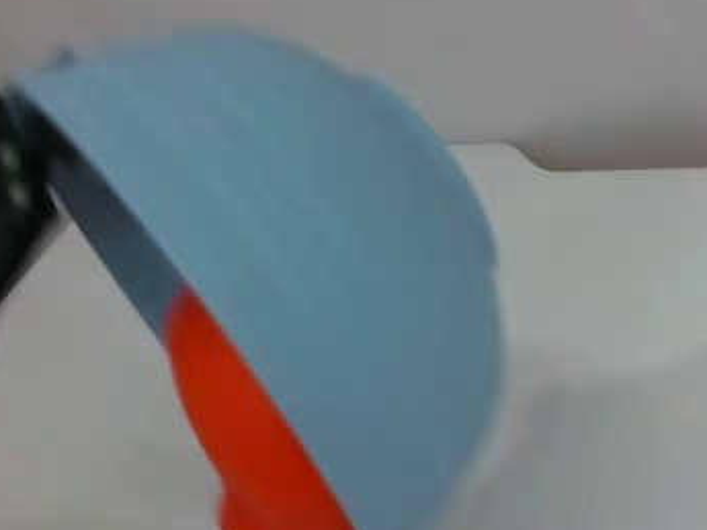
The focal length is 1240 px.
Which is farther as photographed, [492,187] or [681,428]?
[492,187]

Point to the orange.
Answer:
(257, 461)

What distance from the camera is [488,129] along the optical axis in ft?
2.128

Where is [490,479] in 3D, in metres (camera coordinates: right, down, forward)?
(0.053, 0.083, 0.477)

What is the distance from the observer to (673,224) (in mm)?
522

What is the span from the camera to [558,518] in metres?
0.441

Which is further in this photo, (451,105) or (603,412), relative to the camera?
(451,105)

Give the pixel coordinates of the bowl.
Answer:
(312, 285)

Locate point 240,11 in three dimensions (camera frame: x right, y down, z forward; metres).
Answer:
(-0.063, -0.142, 0.703)

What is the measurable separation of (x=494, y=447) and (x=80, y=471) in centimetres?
26.5

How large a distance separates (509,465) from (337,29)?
0.939 ft

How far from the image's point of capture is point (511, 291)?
0.556 metres

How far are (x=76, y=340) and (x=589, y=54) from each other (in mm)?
378

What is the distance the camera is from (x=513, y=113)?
0.627 meters

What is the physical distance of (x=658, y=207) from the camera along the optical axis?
536 mm

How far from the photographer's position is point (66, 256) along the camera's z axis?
2.894 feet

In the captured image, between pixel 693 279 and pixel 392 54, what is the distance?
9.08 inches

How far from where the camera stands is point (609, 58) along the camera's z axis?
1.826ft
